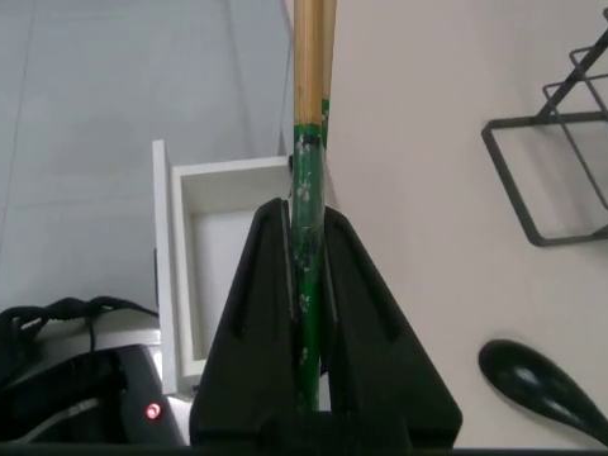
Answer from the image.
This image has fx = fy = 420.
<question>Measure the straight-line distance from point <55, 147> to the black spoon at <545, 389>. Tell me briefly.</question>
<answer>About 133.9 cm.</answer>
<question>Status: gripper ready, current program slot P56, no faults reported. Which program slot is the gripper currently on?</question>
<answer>The gripper is currently on program slot P56.</answer>
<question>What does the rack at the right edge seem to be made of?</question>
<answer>It seems to be made of dark metal wire.</answer>
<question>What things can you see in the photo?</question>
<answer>I can see a pair of green and tan sticks that look like chopsticks, a white open box or drawer, a dark wire rack, a black spoon, a black cable and a black device with a red light.</answer>
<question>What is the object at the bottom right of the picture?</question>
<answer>It looks like a black spoon, with its handle running out of the picture.</answer>
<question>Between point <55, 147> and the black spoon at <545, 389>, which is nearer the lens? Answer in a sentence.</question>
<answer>The black spoon at <545, 389> is the nearer one.</answer>
